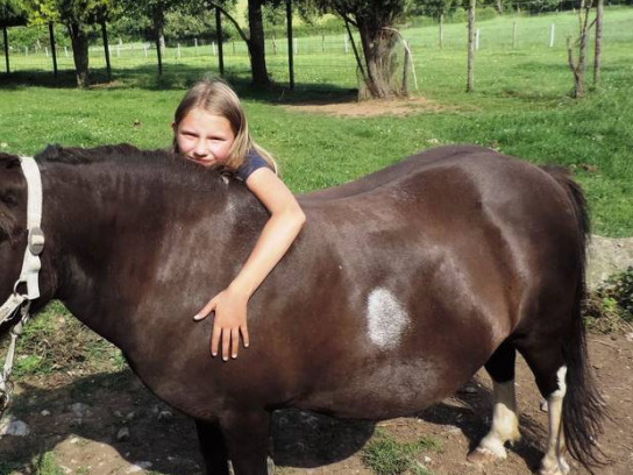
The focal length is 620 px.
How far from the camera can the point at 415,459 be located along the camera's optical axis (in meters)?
3.82

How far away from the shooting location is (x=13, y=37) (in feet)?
149

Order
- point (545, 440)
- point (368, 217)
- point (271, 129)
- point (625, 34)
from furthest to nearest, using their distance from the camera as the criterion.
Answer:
point (625, 34) → point (271, 129) → point (545, 440) → point (368, 217)

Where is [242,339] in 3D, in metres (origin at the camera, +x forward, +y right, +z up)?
(2.42, -0.29, -0.40)

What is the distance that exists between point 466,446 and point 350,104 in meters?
15.0

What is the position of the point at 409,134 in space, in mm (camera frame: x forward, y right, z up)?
(12350, 1810, 2025)

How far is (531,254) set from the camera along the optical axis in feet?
10.5

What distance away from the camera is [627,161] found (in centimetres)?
956

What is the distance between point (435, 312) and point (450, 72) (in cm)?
2242

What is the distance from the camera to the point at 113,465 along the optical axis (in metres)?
3.68

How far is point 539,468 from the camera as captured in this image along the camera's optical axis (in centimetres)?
372

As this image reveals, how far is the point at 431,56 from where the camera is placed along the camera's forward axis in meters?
32.1

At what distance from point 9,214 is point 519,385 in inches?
149

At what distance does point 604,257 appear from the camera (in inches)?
232

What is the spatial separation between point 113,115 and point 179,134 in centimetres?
1228

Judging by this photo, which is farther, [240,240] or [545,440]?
[545,440]

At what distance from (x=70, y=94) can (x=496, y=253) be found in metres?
20.3

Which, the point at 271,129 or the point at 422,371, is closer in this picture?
the point at 422,371

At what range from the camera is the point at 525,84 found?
62.5ft

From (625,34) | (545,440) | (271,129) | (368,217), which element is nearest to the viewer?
(368,217)

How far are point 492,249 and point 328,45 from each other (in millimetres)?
41465

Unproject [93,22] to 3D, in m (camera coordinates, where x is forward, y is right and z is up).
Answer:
(22.10, -8.04, 7.75)

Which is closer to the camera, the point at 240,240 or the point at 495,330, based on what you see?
the point at 240,240
